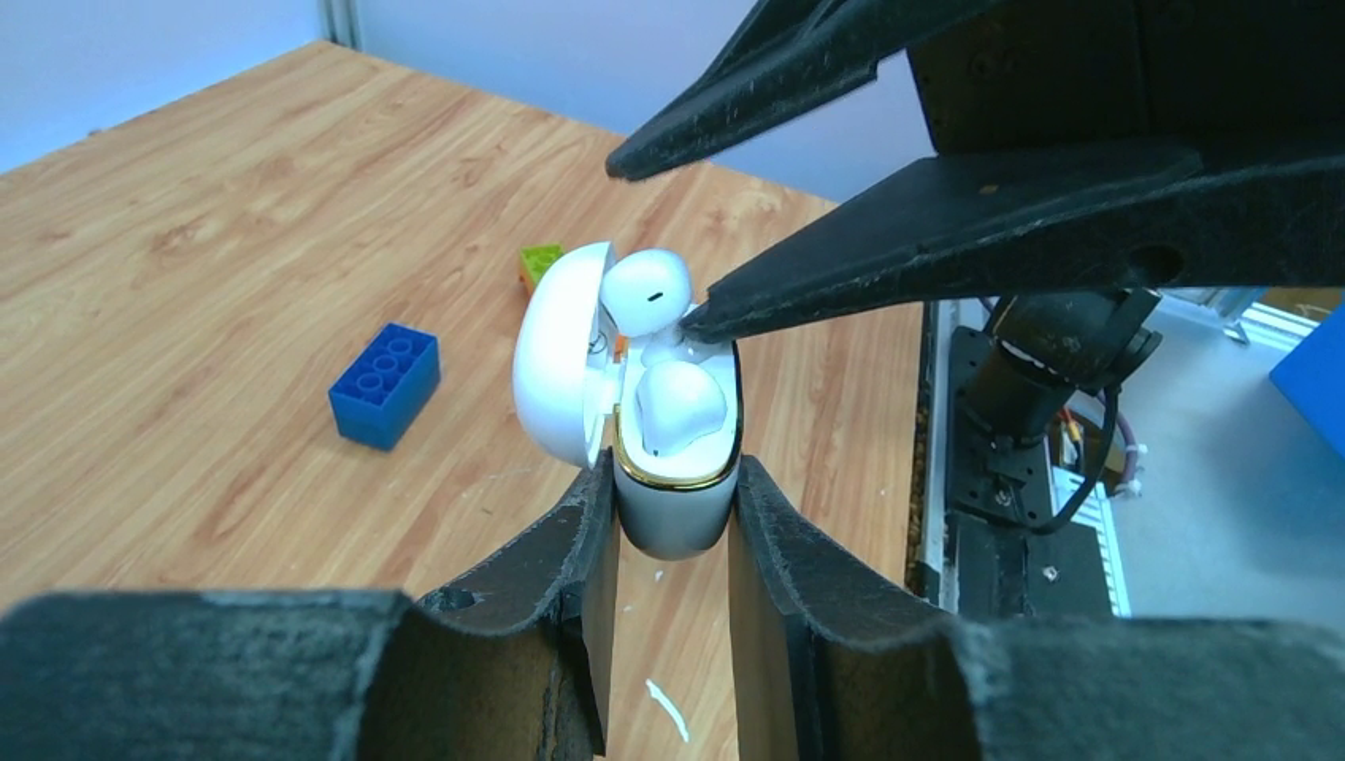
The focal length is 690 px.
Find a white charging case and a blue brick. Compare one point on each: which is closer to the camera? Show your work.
White charging case: at (571, 384), depth ≈ 10.7 cm
Blue brick: at (384, 387), depth ≈ 39.1 cm
Depths: 10.7 < 39.1
Answer: white charging case
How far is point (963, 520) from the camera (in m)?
0.446
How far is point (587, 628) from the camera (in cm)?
8.0
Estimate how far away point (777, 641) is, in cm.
7.4
